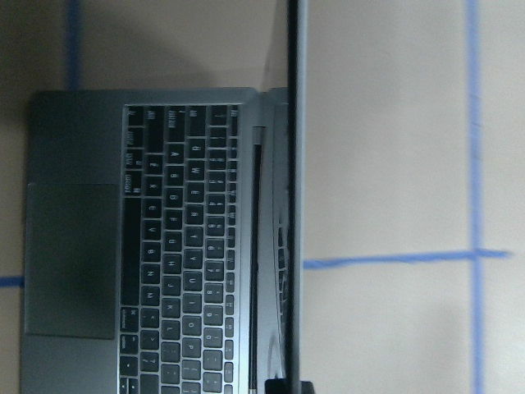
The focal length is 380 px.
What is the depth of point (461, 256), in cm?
38.5
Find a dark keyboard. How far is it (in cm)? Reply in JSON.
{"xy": [181, 160], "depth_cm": 33.6}
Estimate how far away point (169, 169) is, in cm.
33.7
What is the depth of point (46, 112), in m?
0.345
